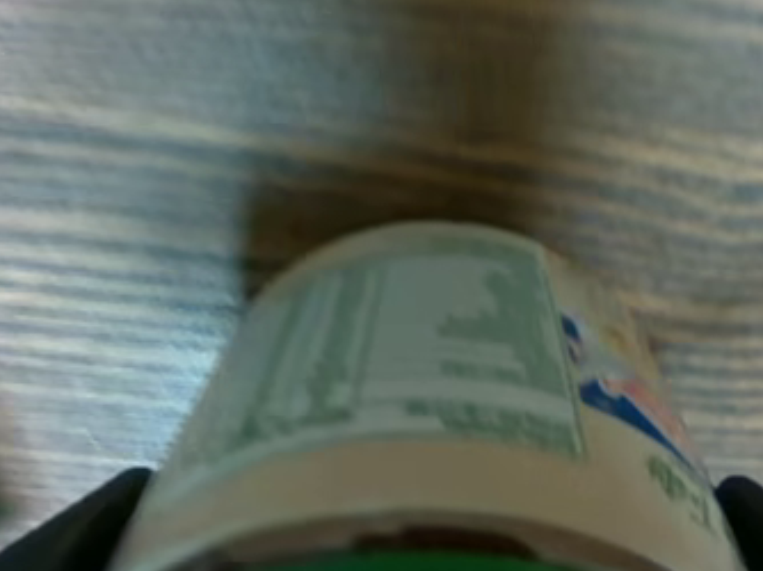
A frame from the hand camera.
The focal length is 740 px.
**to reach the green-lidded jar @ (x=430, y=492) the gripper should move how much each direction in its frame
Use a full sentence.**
The TCP reaches the green-lidded jar @ (x=430, y=492) after a tool-frame translation of 0.1 centimeters to the left, 2.8 centimeters up and 2.6 centimeters back.

